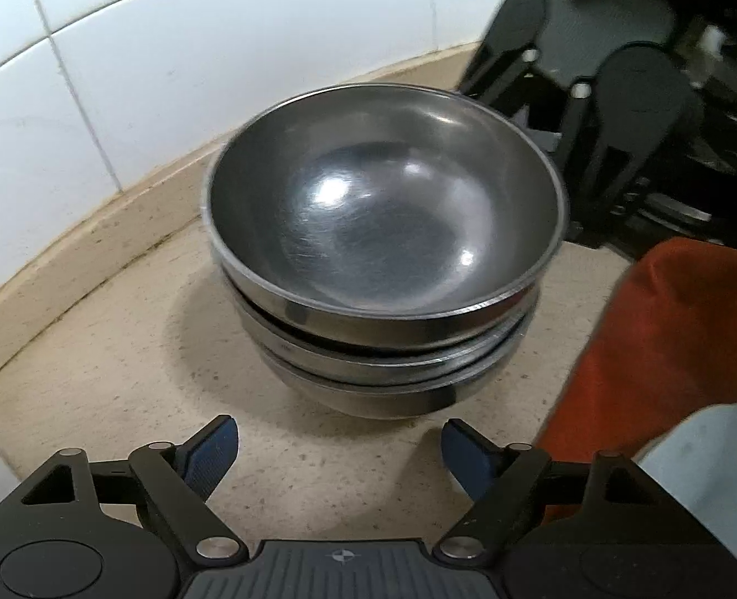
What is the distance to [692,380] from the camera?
0.479ft

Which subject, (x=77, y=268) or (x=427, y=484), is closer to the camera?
(x=427, y=484)

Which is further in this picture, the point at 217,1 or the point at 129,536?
the point at 217,1

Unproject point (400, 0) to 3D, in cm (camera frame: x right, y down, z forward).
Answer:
(3.3, -26.8, 29.8)

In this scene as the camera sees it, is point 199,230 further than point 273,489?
Yes

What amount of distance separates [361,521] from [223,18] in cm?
29.6

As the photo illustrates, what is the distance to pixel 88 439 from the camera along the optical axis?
16.8 centimetres

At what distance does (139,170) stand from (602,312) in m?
0.30

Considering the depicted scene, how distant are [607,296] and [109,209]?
1.025 feet

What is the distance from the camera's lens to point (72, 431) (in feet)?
0.56

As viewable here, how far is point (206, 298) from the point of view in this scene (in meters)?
0.23

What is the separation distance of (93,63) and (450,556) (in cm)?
27.4

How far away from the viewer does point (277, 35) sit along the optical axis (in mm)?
248

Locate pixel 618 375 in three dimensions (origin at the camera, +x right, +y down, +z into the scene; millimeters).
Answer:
(113, 32, 159)

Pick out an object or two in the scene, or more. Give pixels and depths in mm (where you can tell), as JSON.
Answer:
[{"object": "orange cloth", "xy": [676, 343], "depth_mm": 158}, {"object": "white tiled wall", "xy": [12, 121]}]

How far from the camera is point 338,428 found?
0.577ft

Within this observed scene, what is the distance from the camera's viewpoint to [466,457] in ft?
0.40

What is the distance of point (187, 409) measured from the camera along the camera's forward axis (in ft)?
0.61
